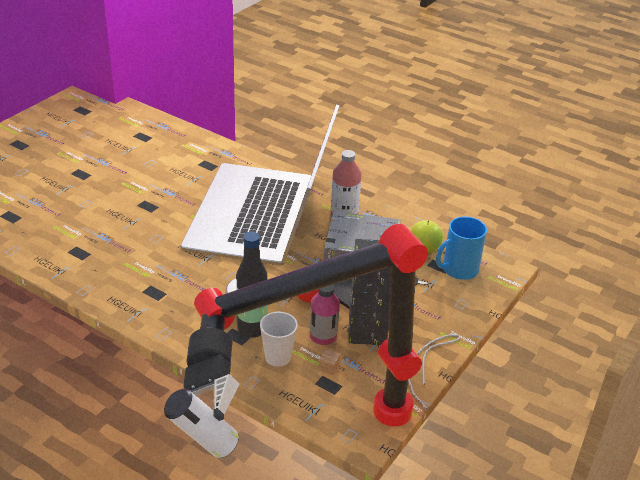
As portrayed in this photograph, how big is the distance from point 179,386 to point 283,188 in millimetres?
912

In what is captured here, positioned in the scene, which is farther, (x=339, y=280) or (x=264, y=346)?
(x=264, y=346)

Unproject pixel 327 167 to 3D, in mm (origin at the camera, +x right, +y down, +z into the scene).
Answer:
(31, -301, 3813)

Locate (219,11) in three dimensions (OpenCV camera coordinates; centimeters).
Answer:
(-30.1, -68.4, 274.5)

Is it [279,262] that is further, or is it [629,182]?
[629,182]

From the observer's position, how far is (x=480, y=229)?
6.475ft

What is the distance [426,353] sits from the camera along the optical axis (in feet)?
5.898

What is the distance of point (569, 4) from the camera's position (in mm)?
5234

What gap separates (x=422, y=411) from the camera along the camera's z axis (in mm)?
1684

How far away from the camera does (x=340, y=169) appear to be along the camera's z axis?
2059 millimetres

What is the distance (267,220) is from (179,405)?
0.770m

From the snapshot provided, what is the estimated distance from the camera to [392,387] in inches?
63.39

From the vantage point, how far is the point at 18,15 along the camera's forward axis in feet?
8.402

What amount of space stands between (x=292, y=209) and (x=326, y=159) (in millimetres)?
1743

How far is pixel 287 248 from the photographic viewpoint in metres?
1.961

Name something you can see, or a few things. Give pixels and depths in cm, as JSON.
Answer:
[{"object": "box", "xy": [369, 304], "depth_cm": 174.9}, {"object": "cup", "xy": [278, 337], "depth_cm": 169.6}]

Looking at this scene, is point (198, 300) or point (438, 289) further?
point (438, 289)

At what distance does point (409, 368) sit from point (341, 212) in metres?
0.586
